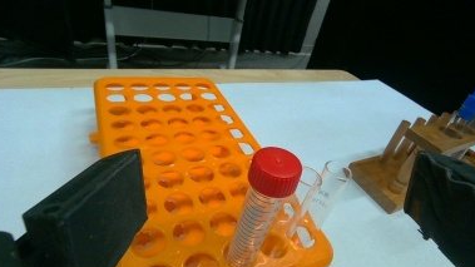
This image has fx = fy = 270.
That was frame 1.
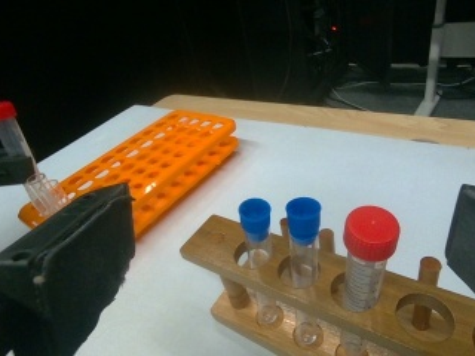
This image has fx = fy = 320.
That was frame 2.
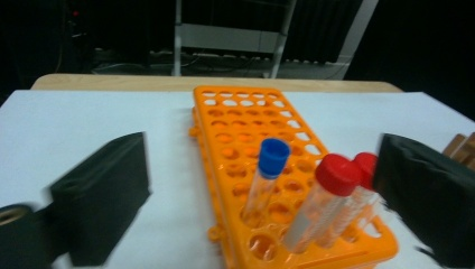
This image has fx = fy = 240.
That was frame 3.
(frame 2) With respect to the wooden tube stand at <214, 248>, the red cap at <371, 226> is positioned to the right in the frame.
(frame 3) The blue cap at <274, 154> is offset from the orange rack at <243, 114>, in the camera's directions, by 1.4 centimetres right, 3.4 centimetres down and 14.9 centimetres back.
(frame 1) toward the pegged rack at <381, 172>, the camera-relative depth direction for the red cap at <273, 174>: farther
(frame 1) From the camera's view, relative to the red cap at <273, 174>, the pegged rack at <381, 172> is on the right.
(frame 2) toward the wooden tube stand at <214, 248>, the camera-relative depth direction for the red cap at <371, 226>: farther
